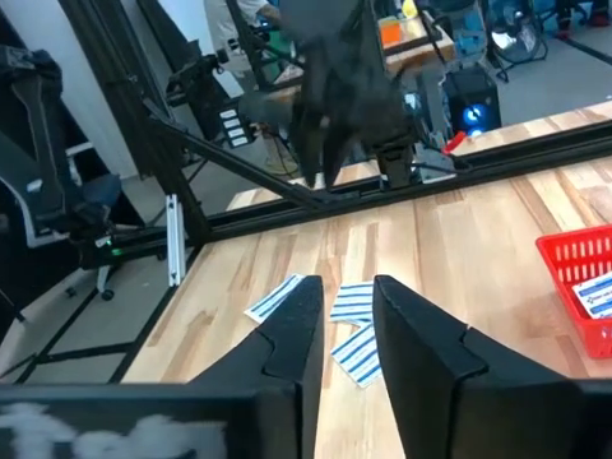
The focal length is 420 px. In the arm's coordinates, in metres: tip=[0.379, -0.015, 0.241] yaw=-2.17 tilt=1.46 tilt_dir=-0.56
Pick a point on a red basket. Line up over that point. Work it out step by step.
Red basket: at (584, 253)
Spot straight below the gripper: below the image
Offset right in the image ≈ 0.181 m
Offset up in the image ≈ 0.247 m
Image right, in the arm's axes = (cos(yaw), sin(yaw)) = (cos(-2.17), sin(-2.17)) = (-0.564, -0.826)
Image up, in the arm's axes = (-sin(yaw), cos(yaw)) = (0.826, -0.564)
Move = offset right × image right + offset up × image up = 0.181 × (-0.564, -0.826) + 0.247 × (0.826, -0.564) = (0.102, -0.289) m
Goal = tip + move = (0.379, -0.015) + (0.102, -0.289) = (0.481, -0.304) m
Distance to move = √(0.102² + (-0.289)²) = 0.306 m
Already lined up (within 0.02 m)? 0.306 ≥ 0.02, so no
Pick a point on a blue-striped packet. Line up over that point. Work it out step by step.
Blue-striped packet: at (355, 356)
Spot straight below the gripper: below the image
Offset right in the image ≈ -0.058 m
Offset up in the image ≈ 0.227 m
Image right, in the arm's axes = (cos(yaw), sin(yaw)) = (cos(-2.17), sin(-2.17)) = (-0.564, -0.826)
Image up, in the arm's axes = (-sin(yaw), cos(yaw)) = (0.826, -0.564)
Move = offset right × image right + offset up × image up = -0.058 × (-0.564, -0.826) + 0.227 × (0.826, -0.564) = (0.220, -0.080) m
Goal = tip + move = (0.379, -0.015) + (0.220, -0.080) = (0.599, -0.095) m
Distance to move = √(0.220² + (-0.080)²) = 0.234 m
Already lined up (within 0.02 m)? 0.234 ≥ 0.02, so no
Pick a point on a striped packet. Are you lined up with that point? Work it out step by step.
Striped packet: at (355, 295)
Spot straight below the gripper: below the image
Offset right in the image ≈ -0.049 m
Offset up in the image ≈ 0.319 m
Image right, in the arm's axes = (cos(yaw), sin(yaw)) = (cos(-2.17), sin(-2.17)) = (-0.564, -0.826)
Image up, in the arm's axes = (-sin(yaw), cos(yaw)) = (0.826, -0.564)
Move = offset right × image right + offset up × image up = -0.049 × (-0.564, -0.826) + 0.319 × (0.826, -0.564) = (0.291, -0.139) m
Goal = tip + move = (0.379, -0.015) + (0.291, -0.139) = (0.670, -0.154) m
Distance to move = √(0.291² + (-0.139)²) = 0.322 m
Lined up (within 0.02 m)? 0.322 ≥ 0.02, so no
